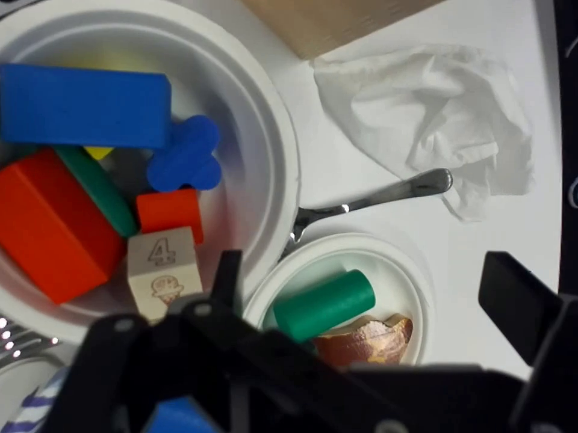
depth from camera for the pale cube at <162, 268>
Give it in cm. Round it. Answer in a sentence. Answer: The range from the camera to the pale cube at <162, 268> is 19 cm.
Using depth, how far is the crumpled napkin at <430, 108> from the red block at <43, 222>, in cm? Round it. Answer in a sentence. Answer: Between the crumpled napkin at <430, 108> and the red block at <43, 222>, the distance is 23 cm.
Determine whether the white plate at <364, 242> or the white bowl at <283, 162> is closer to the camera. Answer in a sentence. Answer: Of the white plate at <364, 242> and the white bowl at <283, 162>, the one in front from the camera's view is the white bowl.
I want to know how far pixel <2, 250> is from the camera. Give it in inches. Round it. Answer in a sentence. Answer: Pixel <2, 250> sits 7 in from the camera.
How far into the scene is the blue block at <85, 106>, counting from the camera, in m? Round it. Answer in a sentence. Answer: From the viewpoint of this photo, the blue block at <85, 106> is 0.17 m away.
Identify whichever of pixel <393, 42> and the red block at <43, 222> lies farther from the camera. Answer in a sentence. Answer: Of pixel <393, 42> and the red block at <43, 222>, the more remote from the camera is pixel <393, 42>.
